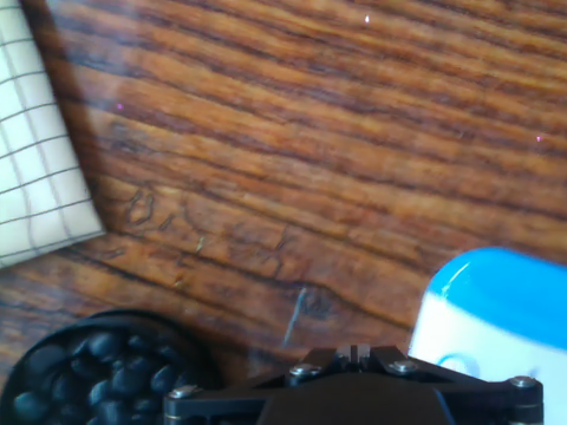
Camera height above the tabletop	37.2 cm.
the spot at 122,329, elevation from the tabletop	4.8 cm.
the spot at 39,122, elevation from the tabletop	2.4 cm.
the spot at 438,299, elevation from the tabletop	2.2 cm.
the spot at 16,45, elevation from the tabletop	2.7 cm.
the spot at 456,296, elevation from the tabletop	2.5 cm.
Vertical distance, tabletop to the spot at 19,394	4.9 cm.
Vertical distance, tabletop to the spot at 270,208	0.0 cm.
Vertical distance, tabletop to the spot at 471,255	1.6 cm.
